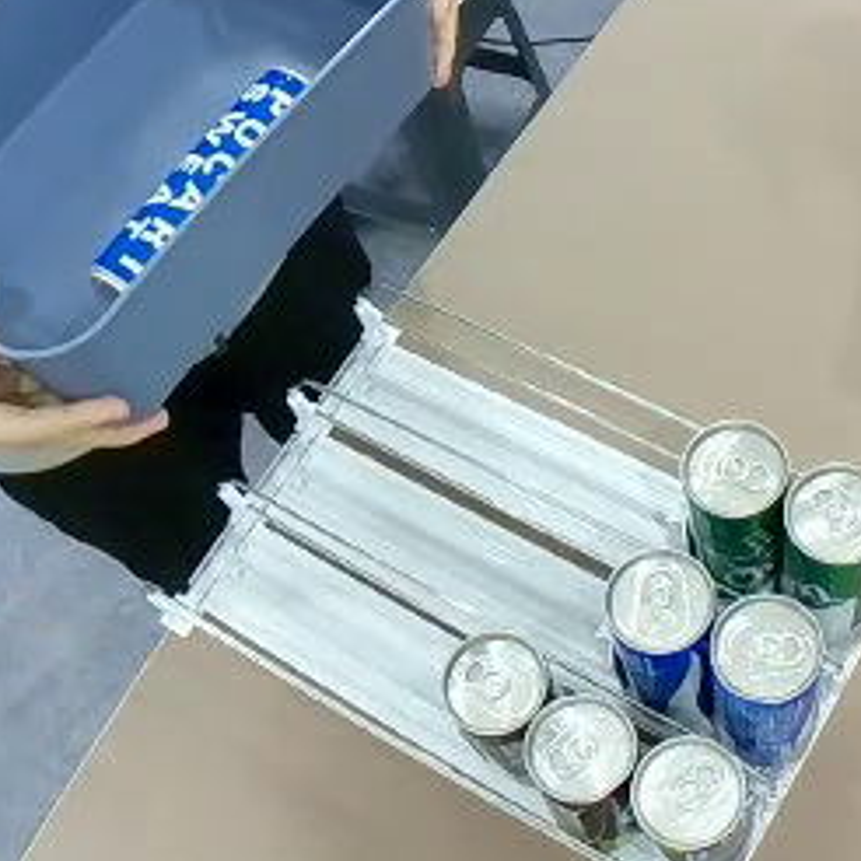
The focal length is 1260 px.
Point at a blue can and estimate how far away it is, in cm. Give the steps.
Position in the image: (771, 635)
Endpoints: (715, 682), (820, 682)
Apparent size = 820 - 715 = 105 px
Real size ≈ 4.7 cm
Distance from the camera = focal length · real size / apparent size = 1260 · 4.7 / 105 = 56.4 cm
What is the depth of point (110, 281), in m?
0.58
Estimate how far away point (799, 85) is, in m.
0.87
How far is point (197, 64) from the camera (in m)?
0.64
